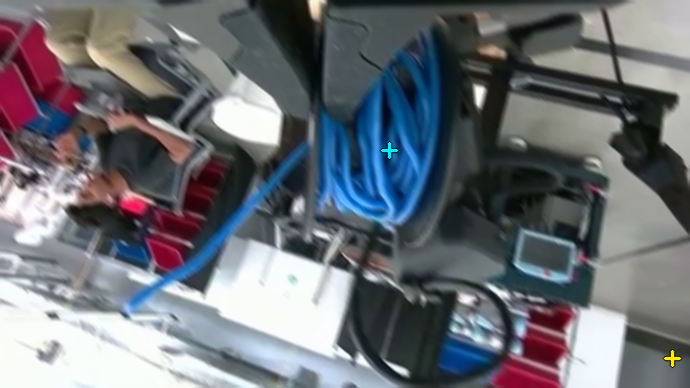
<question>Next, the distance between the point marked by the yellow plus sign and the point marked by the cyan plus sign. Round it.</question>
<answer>7.0 metres</answer>
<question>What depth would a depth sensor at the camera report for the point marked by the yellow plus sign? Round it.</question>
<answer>5.3 metres</answer>
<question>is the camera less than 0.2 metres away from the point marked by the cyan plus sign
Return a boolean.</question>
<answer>true</answer>
